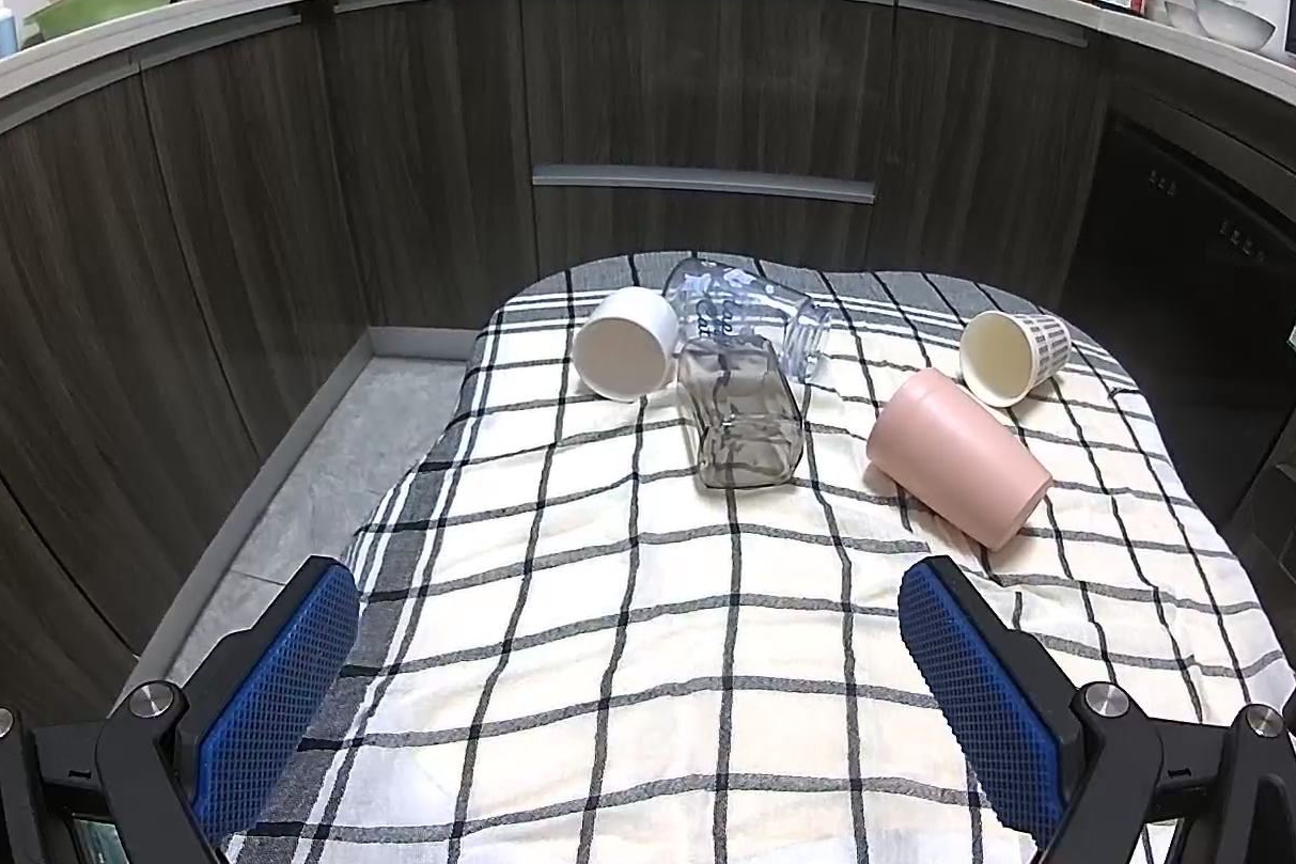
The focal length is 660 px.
Swinging the camera left or right would put the pink cup at (935, 439) farther from the centre of view. Which is it?
Left
To find the white cup at (626, 347) in the image after spotting the pink cup at (935, 439), should I look left or right?
Left
